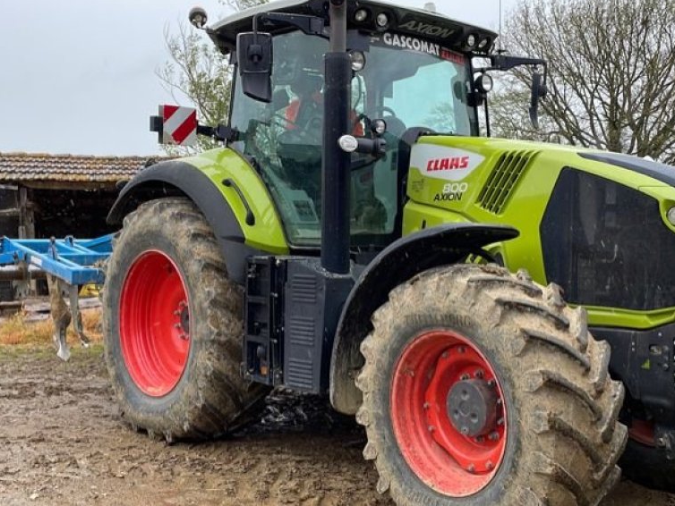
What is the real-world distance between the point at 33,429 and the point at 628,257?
3944 millimetres

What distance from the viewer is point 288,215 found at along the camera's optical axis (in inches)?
183

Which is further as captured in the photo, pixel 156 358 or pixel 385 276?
pixel 156 358

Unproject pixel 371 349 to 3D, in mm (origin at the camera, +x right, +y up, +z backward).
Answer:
(152, -437, -3682)

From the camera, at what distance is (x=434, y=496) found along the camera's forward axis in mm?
3379

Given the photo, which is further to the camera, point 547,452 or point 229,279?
point 229,279

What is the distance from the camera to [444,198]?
4.29m

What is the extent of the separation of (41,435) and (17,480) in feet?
3.03

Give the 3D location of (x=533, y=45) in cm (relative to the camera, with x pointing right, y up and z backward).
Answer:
(457, 487, -1901)

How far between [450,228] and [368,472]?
167 centimetres

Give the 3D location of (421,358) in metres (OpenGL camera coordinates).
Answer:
(0.37, -0.47, -3.62)

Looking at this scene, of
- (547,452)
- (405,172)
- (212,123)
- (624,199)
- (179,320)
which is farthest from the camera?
(212,123)

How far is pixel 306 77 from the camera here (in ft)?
15.3

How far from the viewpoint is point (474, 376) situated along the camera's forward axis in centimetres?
348

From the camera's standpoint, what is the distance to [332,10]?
13.2 ft

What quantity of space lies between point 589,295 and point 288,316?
1553 mm

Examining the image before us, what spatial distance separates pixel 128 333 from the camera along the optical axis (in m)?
5.55

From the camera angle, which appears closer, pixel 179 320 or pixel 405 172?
pixel 405 172

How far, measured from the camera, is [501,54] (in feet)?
17.1

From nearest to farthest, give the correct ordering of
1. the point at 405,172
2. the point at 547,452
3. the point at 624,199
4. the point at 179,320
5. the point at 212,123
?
the point at 547,452
the point at 624,199
the point at 405,172
the point at 179,320
the point at 212,123

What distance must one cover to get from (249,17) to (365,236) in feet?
5.03

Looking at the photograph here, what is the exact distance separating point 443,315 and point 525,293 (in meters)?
0.35

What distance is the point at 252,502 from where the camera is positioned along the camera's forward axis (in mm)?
3948
